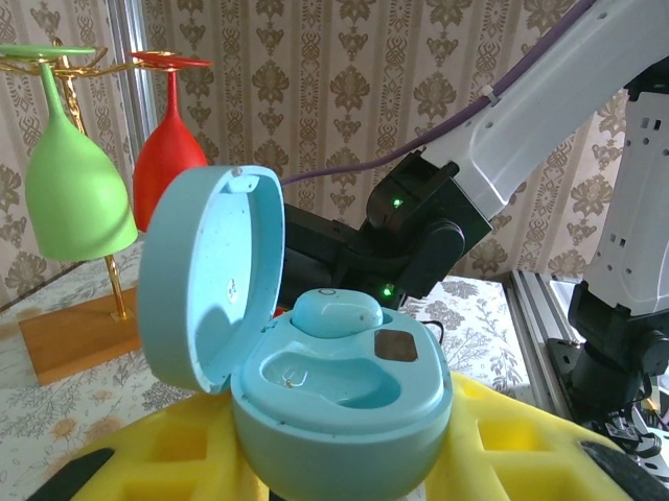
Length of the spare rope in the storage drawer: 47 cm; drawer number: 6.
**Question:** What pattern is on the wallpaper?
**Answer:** The wallpaper has brown floral, damask-like motifs in vertical stripes on a beige background.

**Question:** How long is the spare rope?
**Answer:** The spare rope is 47 cm long.

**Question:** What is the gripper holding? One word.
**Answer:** Case

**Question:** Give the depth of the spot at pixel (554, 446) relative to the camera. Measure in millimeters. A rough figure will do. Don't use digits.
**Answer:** seventy millimetres

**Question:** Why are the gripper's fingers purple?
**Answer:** The gripper's fingers are actually yellow, not purple.

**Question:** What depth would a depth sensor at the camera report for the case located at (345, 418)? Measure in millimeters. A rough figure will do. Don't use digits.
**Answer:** sixty-nine millimetres

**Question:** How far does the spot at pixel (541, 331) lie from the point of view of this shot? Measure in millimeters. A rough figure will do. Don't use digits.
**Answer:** five hundred eighty-eight millimetres

